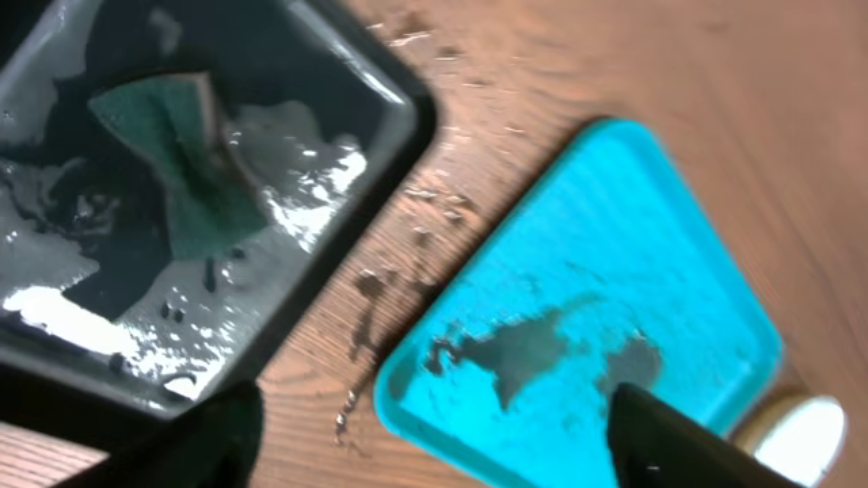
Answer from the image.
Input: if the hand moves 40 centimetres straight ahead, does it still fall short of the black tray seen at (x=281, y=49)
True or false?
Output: false
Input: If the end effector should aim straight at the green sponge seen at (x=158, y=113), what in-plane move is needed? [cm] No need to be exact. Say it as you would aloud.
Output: fourteen centimetres to the left, then three centimetres up
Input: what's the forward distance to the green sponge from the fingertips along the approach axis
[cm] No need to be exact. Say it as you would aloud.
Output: sixteen centimetres
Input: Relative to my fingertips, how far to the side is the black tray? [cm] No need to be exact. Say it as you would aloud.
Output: eight centimetres to the left
